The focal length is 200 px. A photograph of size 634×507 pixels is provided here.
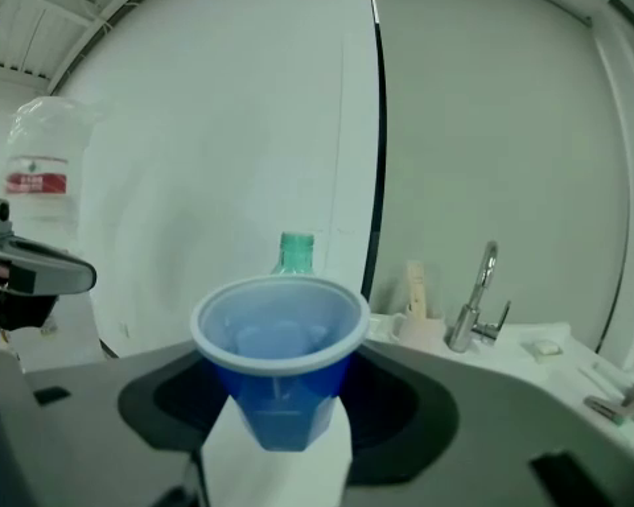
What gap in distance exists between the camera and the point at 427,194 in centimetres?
54.9

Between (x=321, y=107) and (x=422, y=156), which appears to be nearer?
(x=321, y=107)

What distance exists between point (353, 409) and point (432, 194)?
23.86 inches

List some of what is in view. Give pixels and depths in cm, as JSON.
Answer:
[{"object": "cup", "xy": [279, 346], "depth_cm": 12.0}]

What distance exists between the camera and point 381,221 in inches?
22.28

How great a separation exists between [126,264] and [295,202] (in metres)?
0.822

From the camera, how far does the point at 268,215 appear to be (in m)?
0.497

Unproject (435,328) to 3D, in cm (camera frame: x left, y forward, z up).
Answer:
(-23.7, 37.2, -14.8)

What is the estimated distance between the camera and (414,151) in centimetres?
53.3

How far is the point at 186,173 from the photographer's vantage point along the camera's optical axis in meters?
0.522

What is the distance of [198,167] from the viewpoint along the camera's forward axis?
1.677ft

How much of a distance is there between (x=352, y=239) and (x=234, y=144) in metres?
0.417

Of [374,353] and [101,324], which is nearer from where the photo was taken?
[374,353]

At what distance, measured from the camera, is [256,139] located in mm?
471

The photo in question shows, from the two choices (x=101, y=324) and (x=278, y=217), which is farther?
(x=101, y=324)

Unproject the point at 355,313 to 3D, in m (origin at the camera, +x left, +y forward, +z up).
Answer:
(-0.020, 0.101, -0.030)

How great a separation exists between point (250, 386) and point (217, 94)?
73.8cm

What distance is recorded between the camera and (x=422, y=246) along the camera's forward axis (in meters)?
0.572
